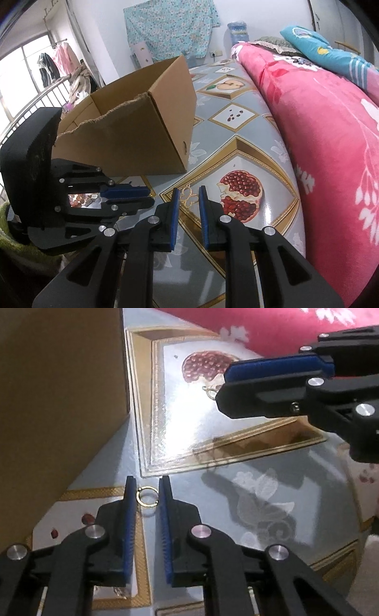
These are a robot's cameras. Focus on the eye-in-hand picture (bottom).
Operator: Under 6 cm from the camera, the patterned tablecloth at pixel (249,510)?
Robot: no
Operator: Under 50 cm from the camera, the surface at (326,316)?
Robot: yes
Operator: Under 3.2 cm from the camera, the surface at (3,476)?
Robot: no
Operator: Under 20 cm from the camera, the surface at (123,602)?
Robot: yes
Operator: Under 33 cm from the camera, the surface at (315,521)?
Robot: yes
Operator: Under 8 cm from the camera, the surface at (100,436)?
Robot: no
